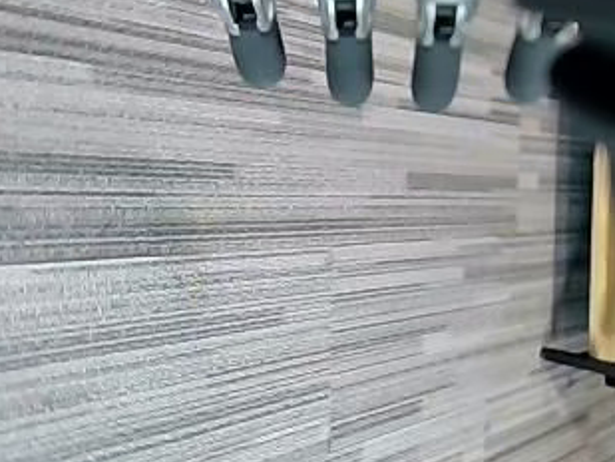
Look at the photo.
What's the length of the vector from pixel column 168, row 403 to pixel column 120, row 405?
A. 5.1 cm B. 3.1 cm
A. 5.1 cm
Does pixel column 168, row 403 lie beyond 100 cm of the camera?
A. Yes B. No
B. No
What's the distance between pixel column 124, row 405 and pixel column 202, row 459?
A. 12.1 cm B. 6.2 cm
A. 12.1 cm
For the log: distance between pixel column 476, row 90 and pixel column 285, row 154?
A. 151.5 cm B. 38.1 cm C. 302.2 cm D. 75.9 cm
B. 38.1 cm
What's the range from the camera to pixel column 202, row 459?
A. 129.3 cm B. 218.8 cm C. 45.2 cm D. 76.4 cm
D. 76.4 cm
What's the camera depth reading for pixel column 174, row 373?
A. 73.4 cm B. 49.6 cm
A. 73.4 cm
